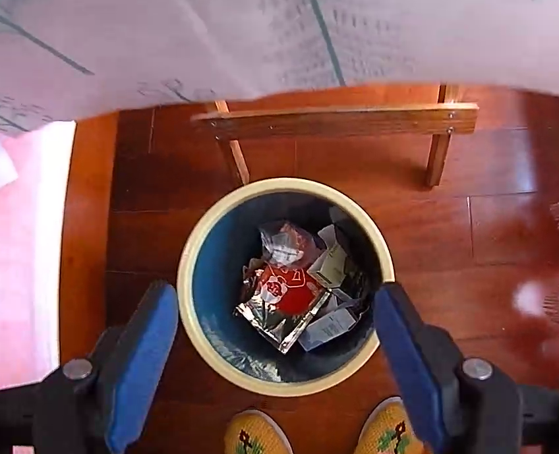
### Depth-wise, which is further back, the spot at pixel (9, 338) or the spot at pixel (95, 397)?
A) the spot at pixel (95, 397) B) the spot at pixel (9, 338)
B) the spot at pixel (9, 338)

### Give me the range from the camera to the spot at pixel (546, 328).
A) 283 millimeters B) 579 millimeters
B) 579 millimeters

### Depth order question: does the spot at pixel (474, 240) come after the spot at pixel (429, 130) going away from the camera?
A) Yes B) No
A) Yes

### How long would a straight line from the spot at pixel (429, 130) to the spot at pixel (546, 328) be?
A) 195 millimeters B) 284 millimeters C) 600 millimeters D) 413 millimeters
D) 413 millimeters

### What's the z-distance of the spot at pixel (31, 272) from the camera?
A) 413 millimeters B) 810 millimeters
A) 413 millimeters

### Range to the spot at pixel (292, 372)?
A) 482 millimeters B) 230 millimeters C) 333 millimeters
A) 482 millimeters

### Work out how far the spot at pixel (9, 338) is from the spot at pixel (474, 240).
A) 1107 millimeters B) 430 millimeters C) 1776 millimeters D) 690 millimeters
D) 690 millimeters

